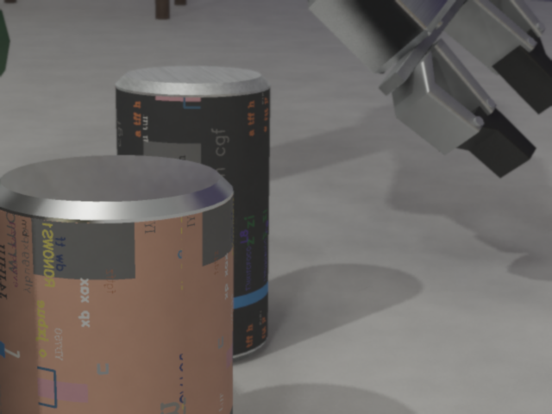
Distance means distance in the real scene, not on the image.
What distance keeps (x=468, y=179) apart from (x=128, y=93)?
44.1cm

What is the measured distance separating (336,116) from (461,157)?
0.707ft

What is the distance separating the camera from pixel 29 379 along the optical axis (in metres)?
0.336

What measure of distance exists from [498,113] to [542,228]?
0.207 metres

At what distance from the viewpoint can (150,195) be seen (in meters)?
0.329

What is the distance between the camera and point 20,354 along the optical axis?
1.102 ft

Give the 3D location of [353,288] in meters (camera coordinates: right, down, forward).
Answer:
(0.040, 0.043, 0.606)

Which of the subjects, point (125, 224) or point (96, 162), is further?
point (96, 162)

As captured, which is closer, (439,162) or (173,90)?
(173,90)

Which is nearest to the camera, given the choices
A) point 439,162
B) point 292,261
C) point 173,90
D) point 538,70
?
point 173,90

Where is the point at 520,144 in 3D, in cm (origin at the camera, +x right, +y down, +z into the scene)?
(11.4, -2.9, 54.0)

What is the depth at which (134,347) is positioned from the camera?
32.8cm

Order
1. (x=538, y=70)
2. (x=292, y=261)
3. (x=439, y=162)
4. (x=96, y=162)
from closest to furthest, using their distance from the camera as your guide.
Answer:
(x=96, y=162) → (x=538, y=70) → (x=292, y=261) → (x=439, y=162)

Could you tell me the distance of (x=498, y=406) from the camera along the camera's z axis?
460mm

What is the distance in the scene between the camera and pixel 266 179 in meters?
0.497

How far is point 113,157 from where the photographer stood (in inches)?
14.99

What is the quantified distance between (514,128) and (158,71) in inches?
6.63

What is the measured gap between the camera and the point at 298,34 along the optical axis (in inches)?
76.68

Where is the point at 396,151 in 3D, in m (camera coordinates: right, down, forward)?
(0.101, -0.047, 0.970)

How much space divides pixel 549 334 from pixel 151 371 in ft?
0.876

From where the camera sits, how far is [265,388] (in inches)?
18.71

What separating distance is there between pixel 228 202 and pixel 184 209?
22 mm

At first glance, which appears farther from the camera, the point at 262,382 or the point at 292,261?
the point at 292,261
